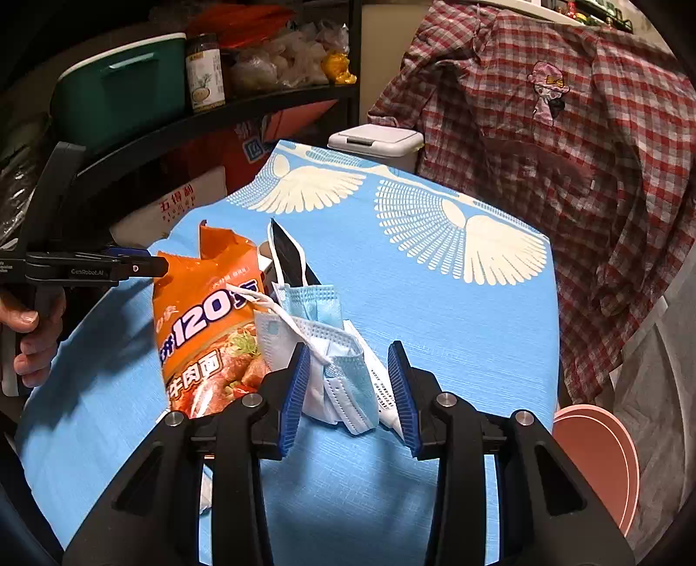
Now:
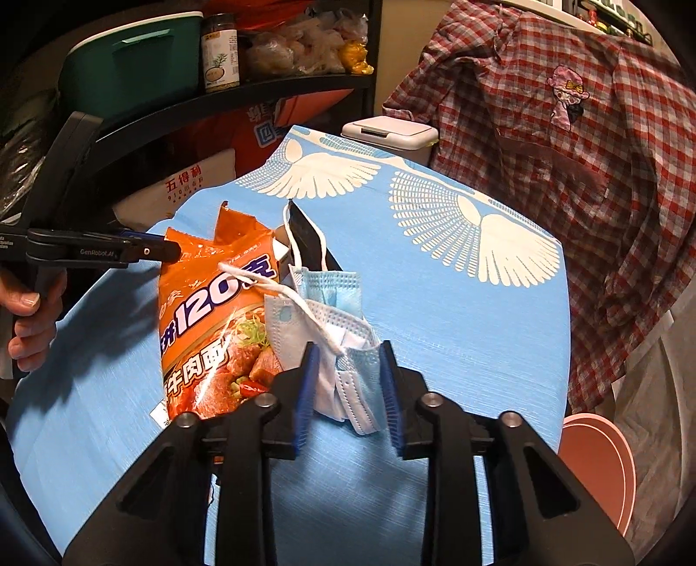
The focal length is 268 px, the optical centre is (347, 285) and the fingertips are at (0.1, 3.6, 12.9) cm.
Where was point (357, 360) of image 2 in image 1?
[344, 367]
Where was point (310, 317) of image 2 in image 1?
[295, 331]
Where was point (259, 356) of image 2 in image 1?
[250, 363]
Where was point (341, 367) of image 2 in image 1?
[329, 374]
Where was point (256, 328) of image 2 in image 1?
[247, 341]
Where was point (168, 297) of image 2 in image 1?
[164, 312]
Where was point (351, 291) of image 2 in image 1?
[330, 303]
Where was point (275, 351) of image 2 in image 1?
[266, 360]
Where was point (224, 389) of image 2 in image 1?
[219, 392]
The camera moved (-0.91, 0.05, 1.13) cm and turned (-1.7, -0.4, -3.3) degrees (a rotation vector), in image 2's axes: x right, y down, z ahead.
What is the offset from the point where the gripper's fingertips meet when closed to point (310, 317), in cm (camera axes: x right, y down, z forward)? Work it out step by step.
In image 1: (295, 331)
Lens distortion: small
Corrected for the turn = (295, 331) rotated by (1.7, 0.4, 3.3) degrees = (295, 320)
Shift in x = 295 - 310 = -15 px
Pixels from centre = 295 - 347 = -52 px
Depth = (focal length * move right - pixels from centre * move ahead) / shift = (268 * (-0.91) - (-52) * 1.13) / (-15) = (-243.88 - (-58.76)) / (-15) = -185.12 / (-15) = 12.3 cm
Right of the camera = (x - centre x) * depth / focal length = (310 - 347) * 12.3 / 268 = -1.7 cm
Down from the camera = (y - centre y) * depth / focal length = (317 - 285) * 12.3 / 268 = 1.5 cm
Offset = (right, down, depth) - fingertips = (-1.7, 1.5, 12.3) - (0.1, 3.6, 12.9) = (-1.8, -2.1, -0.6) cm
If I closed now, would that point be between the fingertips? no
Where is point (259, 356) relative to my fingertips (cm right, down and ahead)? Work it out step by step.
In image 1: (250, 363)
Lens distortion: small
Corrected for the turn = (250, 363) rotated by (1.7, 0.4, 3.3) degrees = (249, 349)
Shift in x = 249 - 259 = -10 px
Pixels from centre = 249 - 347 = -98 px
Depth = (focal length * move right - pixels from centre * move ahead) / shift = (268 * (-0.91) - (-98) * 1.13) / (-10) = (-243.88 - (-110.74)) / (-10) = -133.14 / (-10) = 13.3 cm
Right of the camera: about -4.7 cm
Down from the camera: about 3.8 cm
Offset = (right, down, depth) - fingertips = (-4.7, 3.8, 13.3) - (0.1, 3.6, 12.9) = (-4.8, 0.2, 0.4) cm
If I closed now, would that point be between the fingertips? maybe
